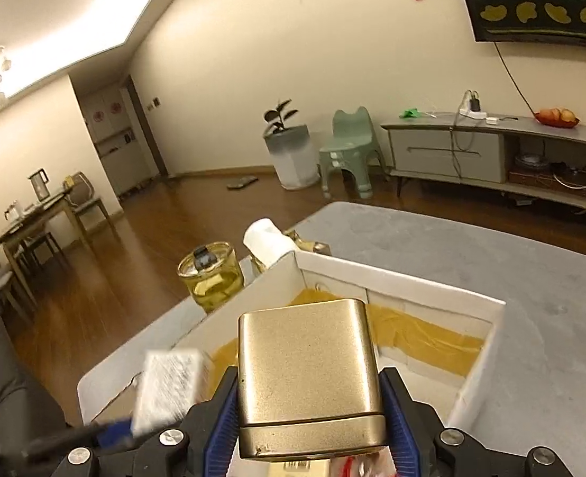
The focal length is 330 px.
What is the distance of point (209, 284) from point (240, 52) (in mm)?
2805

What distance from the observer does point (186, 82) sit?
3.423 meters

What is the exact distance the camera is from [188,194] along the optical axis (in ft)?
11.564

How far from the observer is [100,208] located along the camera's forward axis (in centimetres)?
367.5

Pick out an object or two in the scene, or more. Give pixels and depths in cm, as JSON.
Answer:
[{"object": "gold tin", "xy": [311, 376], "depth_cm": 9.3}, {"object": "box", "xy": [470, 350], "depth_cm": 23.1}]

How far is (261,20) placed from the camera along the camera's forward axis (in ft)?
7.249

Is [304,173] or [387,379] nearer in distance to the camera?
[387,379]

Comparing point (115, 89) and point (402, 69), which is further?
point (115, 89)

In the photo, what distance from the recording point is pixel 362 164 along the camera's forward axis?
187.1 centimetres

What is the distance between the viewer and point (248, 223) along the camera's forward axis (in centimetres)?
215.4

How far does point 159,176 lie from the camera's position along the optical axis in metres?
5.371

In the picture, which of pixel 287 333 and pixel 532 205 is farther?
pixel 532 205

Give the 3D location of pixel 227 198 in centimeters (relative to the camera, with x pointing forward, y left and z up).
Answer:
(285.1, 58.3, 36.6)

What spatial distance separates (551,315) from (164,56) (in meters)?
4.482

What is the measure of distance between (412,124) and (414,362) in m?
1.437

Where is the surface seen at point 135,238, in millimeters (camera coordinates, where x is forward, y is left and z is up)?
(2814, 1481, 44)

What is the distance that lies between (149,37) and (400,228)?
455.8 cm

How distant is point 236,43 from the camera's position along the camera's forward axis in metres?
2.546
